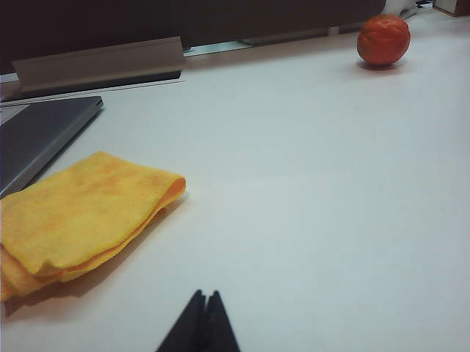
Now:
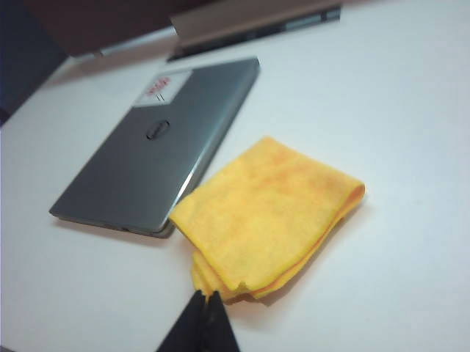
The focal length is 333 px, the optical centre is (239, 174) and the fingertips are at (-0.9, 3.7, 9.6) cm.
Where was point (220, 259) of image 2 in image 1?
[25, 250]
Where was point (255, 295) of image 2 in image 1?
[64, 275]
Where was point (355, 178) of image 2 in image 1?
[178, 174]
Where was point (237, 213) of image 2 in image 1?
[55, 212]
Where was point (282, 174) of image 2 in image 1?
[111, 180]
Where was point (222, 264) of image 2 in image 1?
[27, 253]
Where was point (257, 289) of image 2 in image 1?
[65, 267]
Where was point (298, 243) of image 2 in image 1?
[118, 231]
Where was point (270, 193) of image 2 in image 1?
[97, 195]
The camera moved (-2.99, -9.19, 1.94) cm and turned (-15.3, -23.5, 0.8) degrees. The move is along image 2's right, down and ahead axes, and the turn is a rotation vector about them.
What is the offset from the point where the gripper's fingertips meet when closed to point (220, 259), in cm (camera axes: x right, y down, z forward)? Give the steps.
In image 1: (25, 250)
Lens distortion: small
Without the rotation = (25, 250) rotated by (15.3, 23.5, -0.8) degrees = (188, 156)
Disparity in y = 156 - 259 = -103 px
Pixels from centre = 156 - 174 = -18 px
Depth = (focal length * move down - pixels from centre * move ahead) / disparity = (333 * (-9.19) - (-18) * 1.94) / (-103) = (-3060.27 - (-34.92)) / (-103) = -3025.35 / (-103) = 29.4 cm
Right of the camera = (x - centre x) * depth / focal length = (220 - 239) * 29.4 / 333 = -1.7 cm
Down from the camera = (y - centre y) * depth / focal length = (259 - 174) * 29.4 / 333 = 7.5 cm
From the fingertips = (right, down, depth) - fingertips = (-1.7, 7.5, 29.4) - (-0.9, 3.7, 9.6) = (-0.8, 3.8, 19.8) cm
Would closing now pinch that exact spot? no
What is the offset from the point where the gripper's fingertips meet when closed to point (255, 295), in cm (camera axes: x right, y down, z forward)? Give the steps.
In image 1: (64, 275)
Lens distortion: small
Without the rotation = (64, 275) rotated by (15.3, 23.5, -0.8) degrees = (219, 177)
Disparity in y = 177 - 295 = -118 px
Pixels from centre = 177 - 174 = 3 px
Depth = (focal length * move down - pixels from centre * move ahead) / disparity = (333 * (-9.19) - 3 * 1.94) / (-118) = (-3060.27 - 5.82) / (-118) = -3066.09 / (-118) = 26.0 cm
Right of the camera = (x - centre x) * depth / focal length = (255 - 239) * 26.0 / 333 = 1.2 cm
Down from the camera = (y - centre y) * depth / focal length = (295 - 174) * 26.0 / 333 = 9.4 cm
From the fingertips = (right, down, depth) - fingertips = (1.2, 9.4, 26.0) - (-0.9, 3.7, 9.6) = (2.1, 5.7, 16.4) cm
Would closing now pinch that exact spot? no
